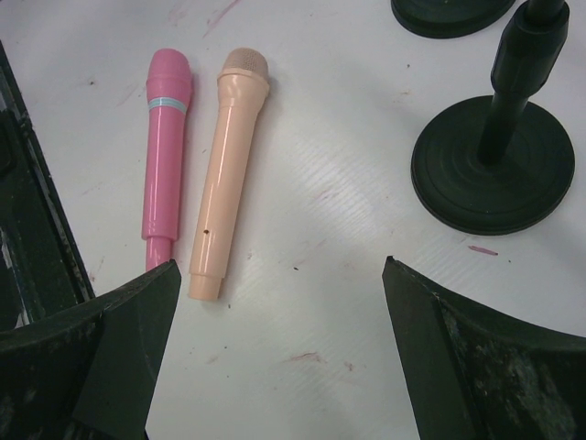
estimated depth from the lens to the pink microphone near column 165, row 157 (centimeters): 34.5
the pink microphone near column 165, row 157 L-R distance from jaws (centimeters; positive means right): -11.8
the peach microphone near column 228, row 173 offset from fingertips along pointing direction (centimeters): 15.5
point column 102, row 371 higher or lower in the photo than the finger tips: lower
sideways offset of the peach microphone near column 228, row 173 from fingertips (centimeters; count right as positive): -5.2
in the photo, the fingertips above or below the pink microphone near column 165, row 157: below
